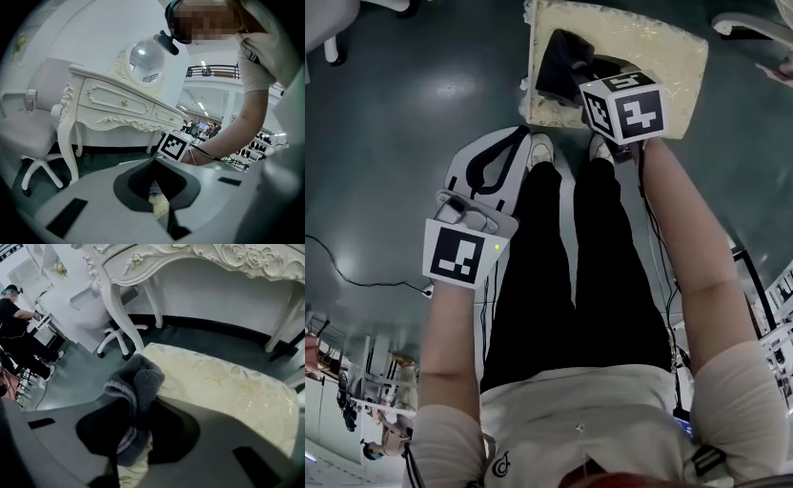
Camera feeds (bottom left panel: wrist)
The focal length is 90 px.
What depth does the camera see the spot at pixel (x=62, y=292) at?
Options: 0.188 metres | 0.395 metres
0.395 metres
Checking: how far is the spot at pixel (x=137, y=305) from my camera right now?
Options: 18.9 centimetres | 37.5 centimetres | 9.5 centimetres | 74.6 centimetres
74.6 centimetres
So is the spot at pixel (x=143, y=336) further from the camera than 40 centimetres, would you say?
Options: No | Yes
Yes
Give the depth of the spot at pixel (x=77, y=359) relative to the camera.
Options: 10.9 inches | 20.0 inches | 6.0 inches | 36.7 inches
36.7 inches
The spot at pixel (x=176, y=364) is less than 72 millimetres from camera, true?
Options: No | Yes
No
